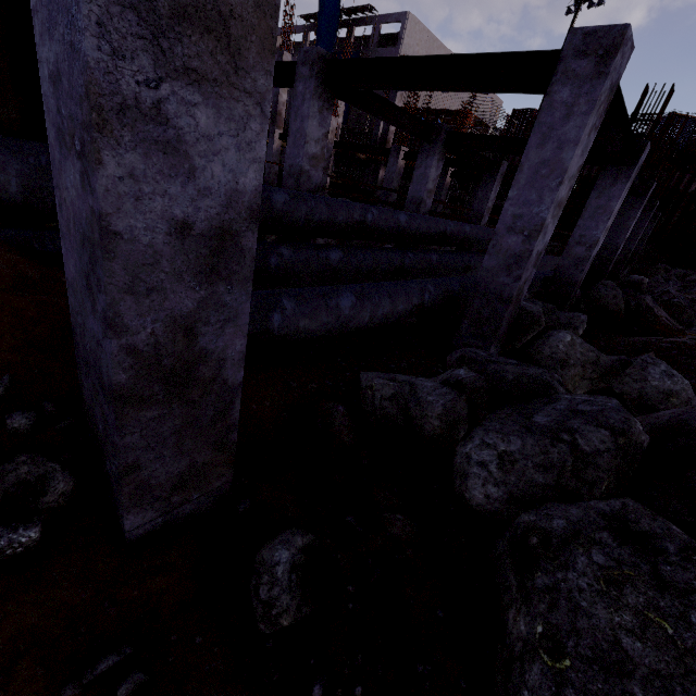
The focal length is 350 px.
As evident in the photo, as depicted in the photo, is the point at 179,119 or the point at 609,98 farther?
the point at 609,98

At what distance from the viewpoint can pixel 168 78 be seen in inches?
43.7

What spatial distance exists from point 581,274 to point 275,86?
854cm

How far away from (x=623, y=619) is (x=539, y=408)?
1406 millimetres

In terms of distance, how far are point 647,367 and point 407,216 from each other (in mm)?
5003

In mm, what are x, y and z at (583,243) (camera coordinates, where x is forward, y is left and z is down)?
(8438, -5708, -2544)

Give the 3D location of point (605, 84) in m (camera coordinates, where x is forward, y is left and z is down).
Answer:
(3.99, -2.95, -3.02)

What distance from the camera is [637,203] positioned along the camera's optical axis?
11.4 m

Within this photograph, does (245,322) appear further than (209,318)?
Yes

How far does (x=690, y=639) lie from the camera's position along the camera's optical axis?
1.37 metres

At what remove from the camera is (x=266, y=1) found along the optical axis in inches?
47.8

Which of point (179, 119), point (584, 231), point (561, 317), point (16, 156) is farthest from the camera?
point (584, 231)

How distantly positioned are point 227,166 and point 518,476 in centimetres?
240

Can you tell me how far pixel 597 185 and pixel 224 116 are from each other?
31.7 ft

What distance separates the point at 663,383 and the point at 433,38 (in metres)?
50.4

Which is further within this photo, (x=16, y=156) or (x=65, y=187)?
(x=16, y=156)

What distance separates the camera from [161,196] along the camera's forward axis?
1239mm

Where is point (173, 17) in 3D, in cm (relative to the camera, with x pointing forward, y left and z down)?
(106, 53, -100)

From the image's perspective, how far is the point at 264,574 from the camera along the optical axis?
5.37ft

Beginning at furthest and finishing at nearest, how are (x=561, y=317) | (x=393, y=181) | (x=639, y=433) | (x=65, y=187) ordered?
(x=393, y=181) > (x=561, y=317) > (x=639, y=433) > (x=65, y=187)

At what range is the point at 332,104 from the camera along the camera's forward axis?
7234mm

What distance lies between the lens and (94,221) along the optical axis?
46.7 inches

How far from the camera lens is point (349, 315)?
15.2 ft
